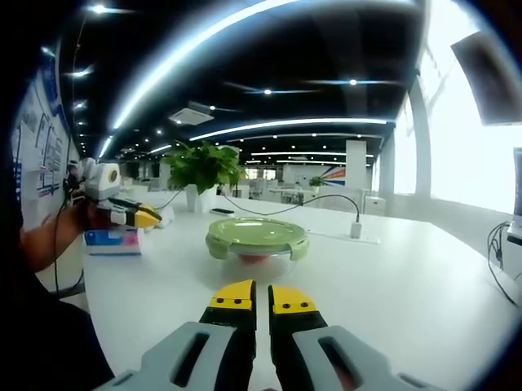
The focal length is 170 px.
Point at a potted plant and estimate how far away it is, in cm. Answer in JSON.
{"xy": [201, 167], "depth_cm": 64.0}
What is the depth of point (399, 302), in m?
0.17
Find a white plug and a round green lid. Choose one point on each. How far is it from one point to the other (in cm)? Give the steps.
White plug: pixel (356, 228), depth ≈ 48.0 cm
Round green lid: pixel (292, 239), depth ≈ 24.2 cm
Offset across the image ≈ 23.4 cm
Depth offset = 48.0 − 24.2 = 23.8 cm
Distance = √(offset across the image² + depth offset²) = √(23.4² + 23.8²) = 33.4 cm
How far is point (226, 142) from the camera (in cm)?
533.5
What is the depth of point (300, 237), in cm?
25.2
